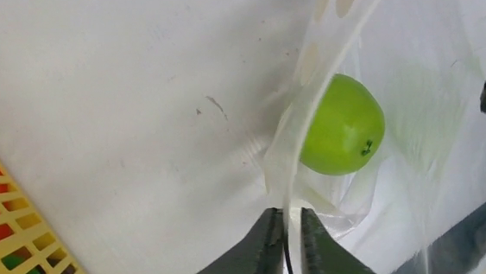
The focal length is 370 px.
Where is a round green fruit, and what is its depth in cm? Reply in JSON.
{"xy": [345, 134], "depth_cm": 25.8}
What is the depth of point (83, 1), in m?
0.303
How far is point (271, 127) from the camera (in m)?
0.340
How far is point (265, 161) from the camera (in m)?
0.340
